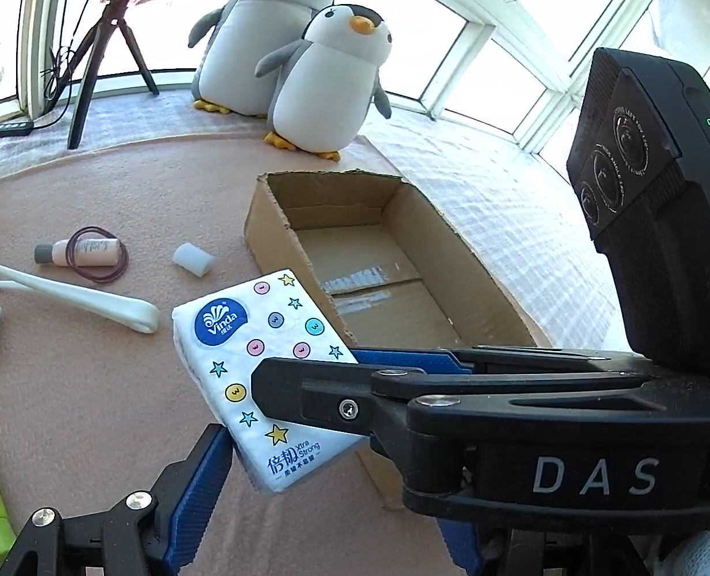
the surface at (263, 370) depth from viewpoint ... 10.3 cm.
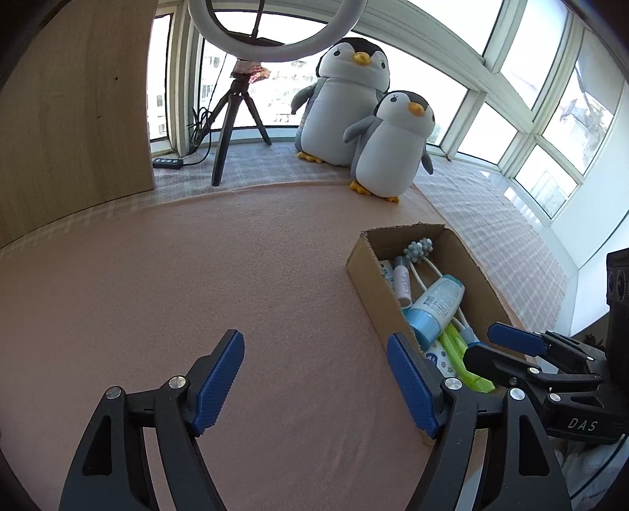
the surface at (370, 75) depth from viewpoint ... 34.2 cm.
